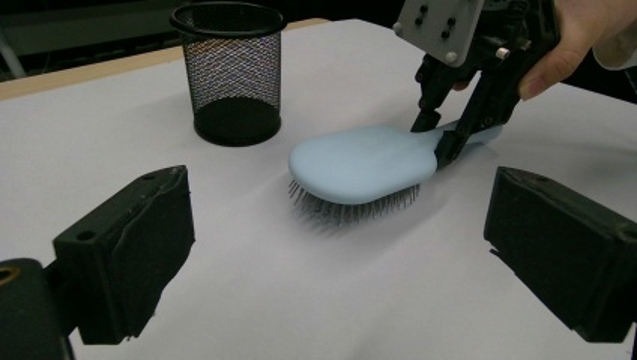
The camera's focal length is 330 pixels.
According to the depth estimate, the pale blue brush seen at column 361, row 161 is 23 centimetres from the camera.
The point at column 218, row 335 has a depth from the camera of 17 centimetres.
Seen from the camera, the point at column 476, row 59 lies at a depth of 21 centimetres.
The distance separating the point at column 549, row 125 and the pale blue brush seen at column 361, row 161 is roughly 28 centimetres.
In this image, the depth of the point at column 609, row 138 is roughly 36 centimetres.
